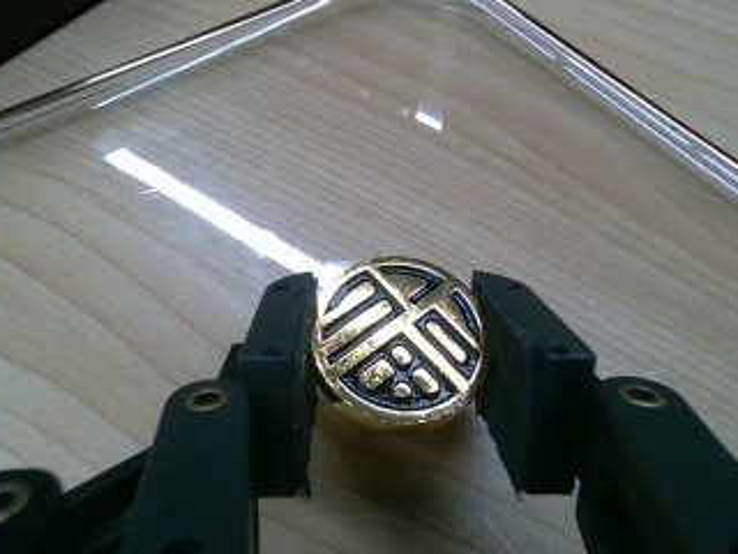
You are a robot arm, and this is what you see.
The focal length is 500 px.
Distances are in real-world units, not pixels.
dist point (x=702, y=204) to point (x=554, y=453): 12.0 cm.
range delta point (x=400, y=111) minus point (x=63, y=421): 6.0 cm.
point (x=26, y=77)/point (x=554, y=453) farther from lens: Point (x=26, y=77).
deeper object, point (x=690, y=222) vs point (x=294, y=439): Point (x=690, y=222).
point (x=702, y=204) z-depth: 15.6 cm.
